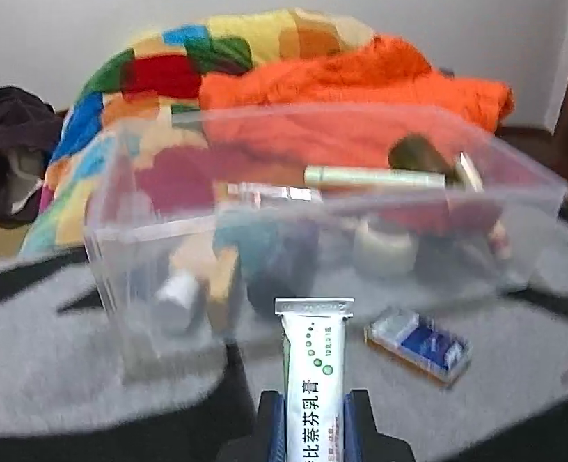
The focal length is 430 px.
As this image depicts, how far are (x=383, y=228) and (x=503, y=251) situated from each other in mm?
89

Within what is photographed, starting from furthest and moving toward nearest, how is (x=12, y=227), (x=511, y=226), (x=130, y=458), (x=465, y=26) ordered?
1. (x=465, y=26)
2. (x=12, y=227)
3. (x=511, y=226)
4. (x=130, y=458)

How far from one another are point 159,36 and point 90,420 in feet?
2.895

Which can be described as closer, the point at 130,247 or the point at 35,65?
the point at 130,247

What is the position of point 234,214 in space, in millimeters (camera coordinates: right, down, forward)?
(-19, -7, 167)

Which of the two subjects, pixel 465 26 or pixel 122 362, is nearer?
pixel 122 362

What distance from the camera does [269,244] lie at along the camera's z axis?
0.587ft

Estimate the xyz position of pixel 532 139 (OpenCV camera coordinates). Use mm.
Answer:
(1465, -601, 2221)

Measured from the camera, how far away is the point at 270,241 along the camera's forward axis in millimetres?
178

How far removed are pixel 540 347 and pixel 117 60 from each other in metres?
0.871

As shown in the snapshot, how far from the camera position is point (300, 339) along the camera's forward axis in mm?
119

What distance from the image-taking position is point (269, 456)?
3.25 inches

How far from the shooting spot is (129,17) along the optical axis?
4.789ft

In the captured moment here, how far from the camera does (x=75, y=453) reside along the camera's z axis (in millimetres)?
145

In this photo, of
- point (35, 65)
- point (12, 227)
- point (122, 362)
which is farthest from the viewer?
point (35, 65)

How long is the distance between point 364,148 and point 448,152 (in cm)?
6.9

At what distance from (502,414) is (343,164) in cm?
22.9

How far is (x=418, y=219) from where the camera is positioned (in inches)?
7.62

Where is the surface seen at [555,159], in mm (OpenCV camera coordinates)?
(1554, -472, 2107)

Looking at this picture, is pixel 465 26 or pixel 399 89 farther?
pixel 465 26

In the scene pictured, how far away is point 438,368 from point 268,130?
207mm

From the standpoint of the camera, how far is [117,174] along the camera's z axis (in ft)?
0.737

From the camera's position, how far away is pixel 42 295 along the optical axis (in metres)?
0.231
